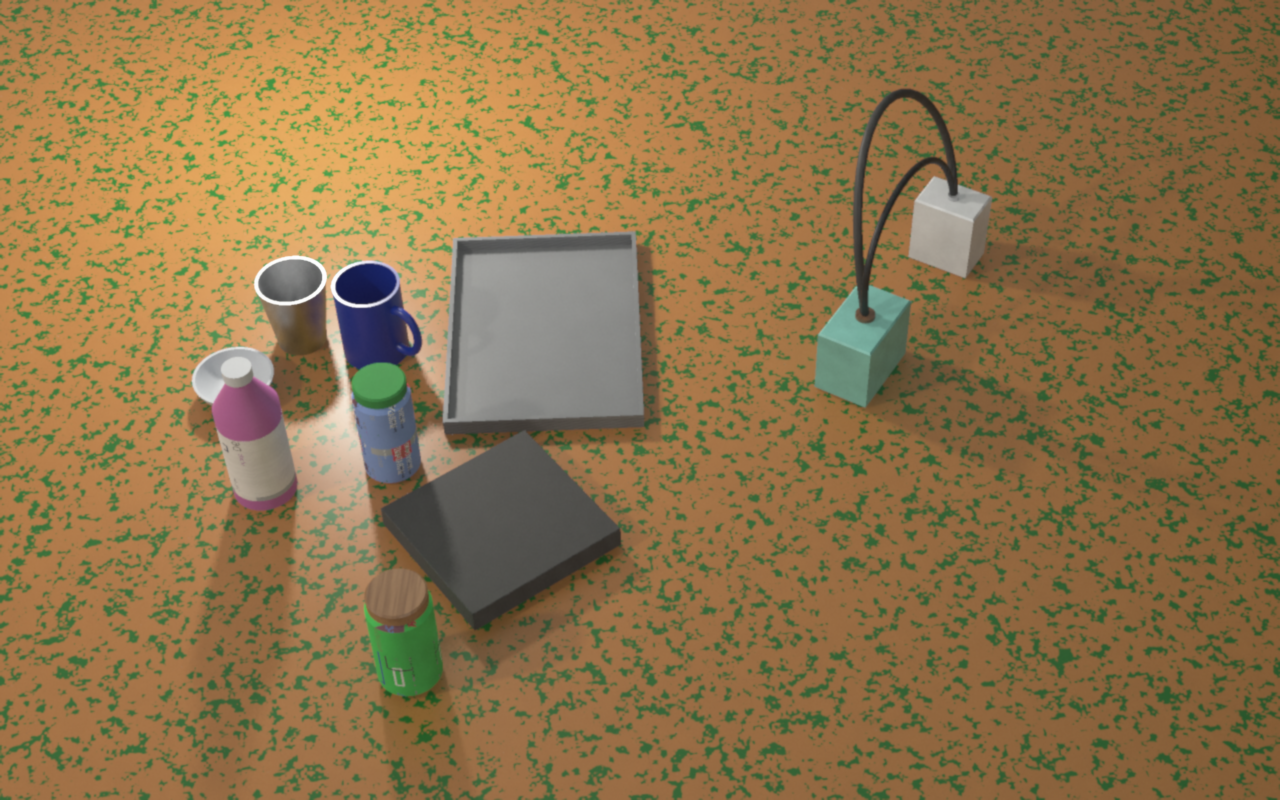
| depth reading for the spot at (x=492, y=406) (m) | 2.1 |
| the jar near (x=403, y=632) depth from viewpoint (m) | 1.7 |
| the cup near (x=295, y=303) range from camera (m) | 2.1 |
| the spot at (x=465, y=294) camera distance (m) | 2.2 |
